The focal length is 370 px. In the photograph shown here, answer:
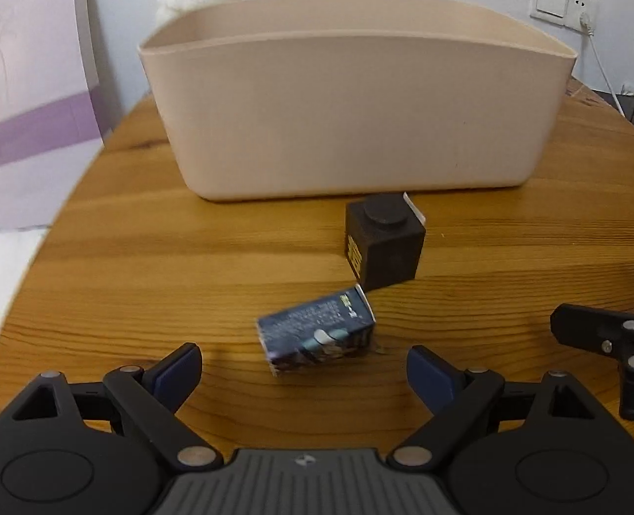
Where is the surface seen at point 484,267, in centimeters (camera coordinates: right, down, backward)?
(10.6, 0.6, -21.5)

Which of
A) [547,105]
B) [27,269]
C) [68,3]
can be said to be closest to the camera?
[547,105]

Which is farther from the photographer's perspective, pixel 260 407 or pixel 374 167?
pixel 374 167

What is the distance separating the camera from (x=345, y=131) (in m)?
0.21

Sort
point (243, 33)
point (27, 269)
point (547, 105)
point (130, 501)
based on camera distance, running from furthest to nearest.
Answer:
point (243, 33), point (27, 269), point (547, 105), point (130, 501)

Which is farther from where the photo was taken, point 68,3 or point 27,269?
point 68,3

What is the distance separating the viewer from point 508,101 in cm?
19.2

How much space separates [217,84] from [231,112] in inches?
0.79

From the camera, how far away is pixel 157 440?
6.2cm

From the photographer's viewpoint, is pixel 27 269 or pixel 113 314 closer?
pixel 113 314

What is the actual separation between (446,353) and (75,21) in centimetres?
67.6

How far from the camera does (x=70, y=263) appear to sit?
0.23 m

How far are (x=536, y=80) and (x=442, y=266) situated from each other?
13.5cm

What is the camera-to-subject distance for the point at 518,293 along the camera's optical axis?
200 millimetres

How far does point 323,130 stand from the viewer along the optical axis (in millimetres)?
207

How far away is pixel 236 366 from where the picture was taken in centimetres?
17.7

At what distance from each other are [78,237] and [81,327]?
92mm

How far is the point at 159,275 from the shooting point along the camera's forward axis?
0.22 meters

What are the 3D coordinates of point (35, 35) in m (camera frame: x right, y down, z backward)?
(-0.482, -0.388, -0.404)

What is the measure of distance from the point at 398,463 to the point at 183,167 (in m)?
0.23

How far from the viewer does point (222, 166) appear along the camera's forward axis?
0.750 ft

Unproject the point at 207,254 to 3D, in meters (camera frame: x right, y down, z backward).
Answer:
(-0.071, -0.002, -0.230)

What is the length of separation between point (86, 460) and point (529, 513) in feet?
0.25
